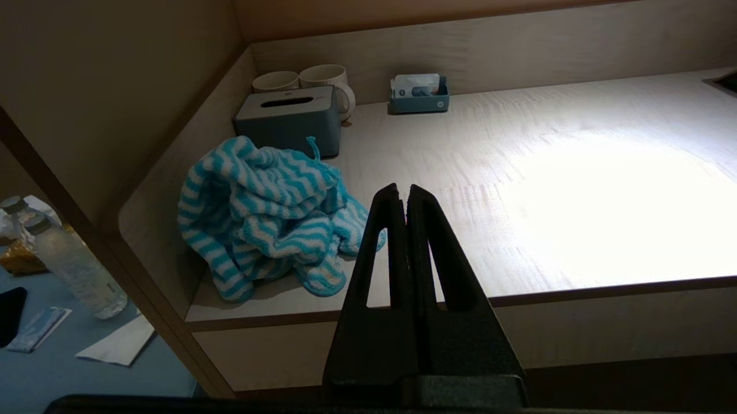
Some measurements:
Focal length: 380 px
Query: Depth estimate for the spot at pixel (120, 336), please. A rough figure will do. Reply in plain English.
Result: The spot at pixel (120, 336) lies at roughly 26 inches from the camera.
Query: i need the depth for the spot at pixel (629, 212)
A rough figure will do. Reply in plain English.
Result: Measured from the camera, the spot at pixel (629, 212) is 19 inches away.
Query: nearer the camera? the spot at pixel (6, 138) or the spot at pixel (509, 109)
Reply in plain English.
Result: In this photo, of the spot at pixel (6, 138) and the spot at pixel (509, 109), the one closer to the camera is the spot at pixel (6, 138).
